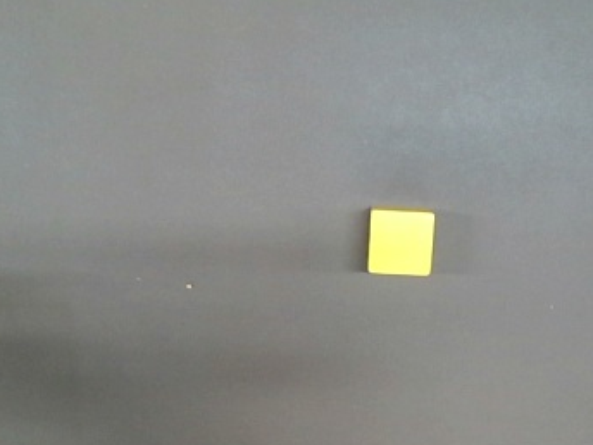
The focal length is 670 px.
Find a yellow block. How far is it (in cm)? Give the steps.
Position in the image: (402, 233)
Endpoints: (399, 275), (403, 211)
Size in the image = √((403 − 399)² + (275 − 211)²) = 64 px
True size ≈ 5.0 cm
Depth = focal length × true size ÷ size in the image = 670 × 5.0 ÷ 64 = 52.3 cm
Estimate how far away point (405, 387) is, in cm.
59.8
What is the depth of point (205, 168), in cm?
56.0
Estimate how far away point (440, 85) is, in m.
0.538
